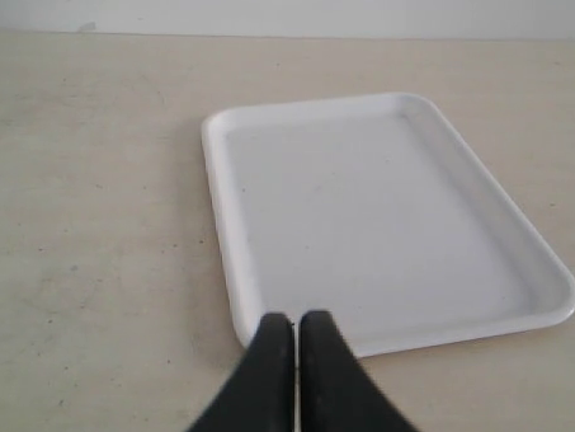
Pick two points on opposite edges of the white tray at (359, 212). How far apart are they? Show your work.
True size ≈ 19.6 cm
Edge pixels: (219, 244), (510, 200)
Size in pixels = √((510 − 219)² + (244 − 200)²) = 294 px
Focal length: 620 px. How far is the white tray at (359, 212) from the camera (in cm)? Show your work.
Distance = focal length × true size / size in pixels = 620 × 19.6 / 294 = 41.3 cm
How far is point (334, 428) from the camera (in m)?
0.08
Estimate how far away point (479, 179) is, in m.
0.45
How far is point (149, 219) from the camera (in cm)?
42.3
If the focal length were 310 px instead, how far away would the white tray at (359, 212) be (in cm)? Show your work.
Distance = focal length × true size / size in pixels = 310 × 19.6 / 294 = 20.7 cm
